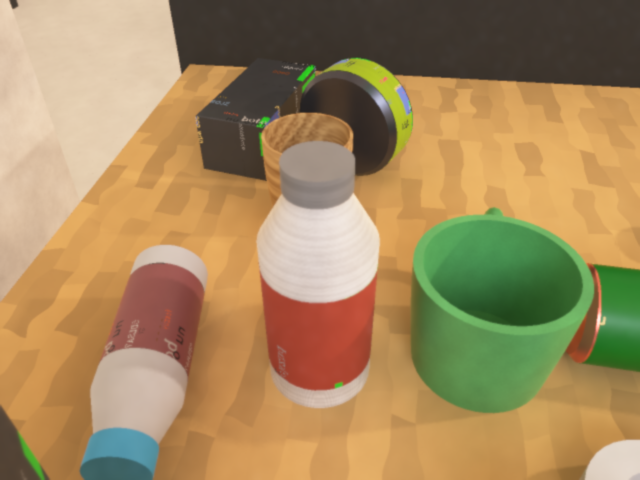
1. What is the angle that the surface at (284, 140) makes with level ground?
about 88 degrees
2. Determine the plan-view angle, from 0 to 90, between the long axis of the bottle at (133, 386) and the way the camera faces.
about 1 degree
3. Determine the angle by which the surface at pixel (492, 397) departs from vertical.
about 6 degrees
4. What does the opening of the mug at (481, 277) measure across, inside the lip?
about 73 mm
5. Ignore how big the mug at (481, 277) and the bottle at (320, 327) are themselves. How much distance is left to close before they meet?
about 18 mm
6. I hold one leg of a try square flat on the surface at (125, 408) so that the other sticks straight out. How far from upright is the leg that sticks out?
about 20 degrees
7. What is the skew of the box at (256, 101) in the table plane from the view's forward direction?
about 19 degrees
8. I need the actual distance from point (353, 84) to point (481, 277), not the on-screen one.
about 165 mm
